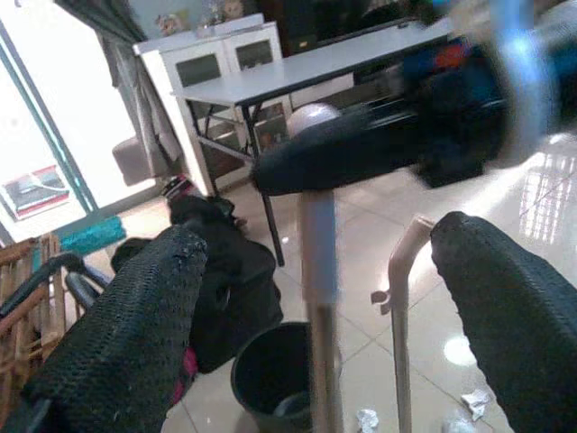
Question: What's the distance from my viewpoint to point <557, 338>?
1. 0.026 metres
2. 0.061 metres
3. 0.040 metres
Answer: 2. 0.061 metres

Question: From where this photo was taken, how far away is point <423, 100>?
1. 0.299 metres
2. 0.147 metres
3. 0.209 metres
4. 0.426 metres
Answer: 2. 0.147 metres

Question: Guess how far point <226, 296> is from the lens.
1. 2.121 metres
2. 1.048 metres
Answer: 2. 1.048 metres

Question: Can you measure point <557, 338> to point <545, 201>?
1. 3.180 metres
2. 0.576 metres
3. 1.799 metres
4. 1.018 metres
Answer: 3. 1.799 metres

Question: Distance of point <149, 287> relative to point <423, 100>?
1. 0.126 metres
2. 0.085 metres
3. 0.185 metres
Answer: 1. 0.126 metres

